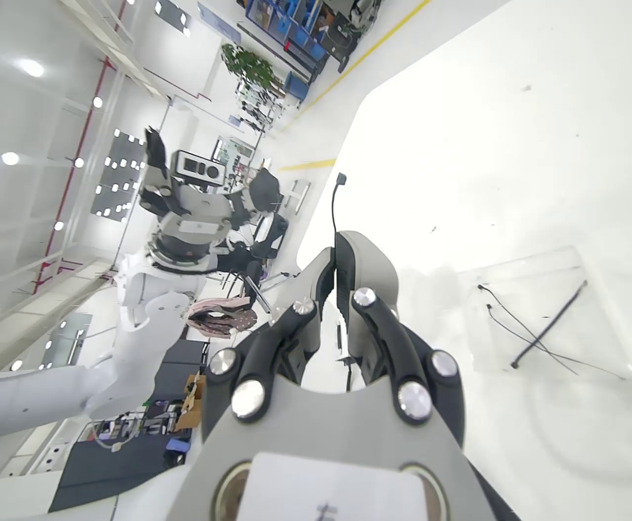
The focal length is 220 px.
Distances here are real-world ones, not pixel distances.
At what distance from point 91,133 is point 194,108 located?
2.477m

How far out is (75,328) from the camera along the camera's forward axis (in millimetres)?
4841

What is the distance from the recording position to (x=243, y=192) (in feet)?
0.945

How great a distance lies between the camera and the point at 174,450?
370.7 centimetres

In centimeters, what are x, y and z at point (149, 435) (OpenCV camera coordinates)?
(-311.1, 323.3, 369.4)

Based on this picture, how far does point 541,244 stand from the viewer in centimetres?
21.6

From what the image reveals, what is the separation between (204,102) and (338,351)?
6641 millimetres

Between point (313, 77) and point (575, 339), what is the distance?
202.24 inches

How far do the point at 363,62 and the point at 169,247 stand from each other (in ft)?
10.957

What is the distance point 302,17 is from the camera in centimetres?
322.8

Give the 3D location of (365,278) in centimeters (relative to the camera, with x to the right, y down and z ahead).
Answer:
(1.4, 1.6, 10.1)

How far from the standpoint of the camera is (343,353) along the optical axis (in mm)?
1276

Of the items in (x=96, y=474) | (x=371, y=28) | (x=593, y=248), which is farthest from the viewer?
(x=96, y=474)

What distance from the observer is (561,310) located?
191 millimetres

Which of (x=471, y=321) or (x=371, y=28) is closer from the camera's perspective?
(x=471, y=321)

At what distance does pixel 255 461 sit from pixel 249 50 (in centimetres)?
534.8

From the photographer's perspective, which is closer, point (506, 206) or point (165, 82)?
point (506, 206)

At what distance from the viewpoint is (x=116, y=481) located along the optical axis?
3.335 m

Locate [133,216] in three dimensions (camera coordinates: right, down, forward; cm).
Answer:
(-526.8, -70.4, 576.0)

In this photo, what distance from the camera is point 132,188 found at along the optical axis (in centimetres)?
569.8

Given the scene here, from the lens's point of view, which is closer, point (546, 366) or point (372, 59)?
point (546, 366)

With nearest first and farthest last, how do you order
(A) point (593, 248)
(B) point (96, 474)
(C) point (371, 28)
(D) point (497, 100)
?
(A) point (593, 248) → (D) point (497, 100) → (C) point (371, 28) → (B) point (96, 474)

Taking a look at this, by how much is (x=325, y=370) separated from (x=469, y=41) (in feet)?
5.382
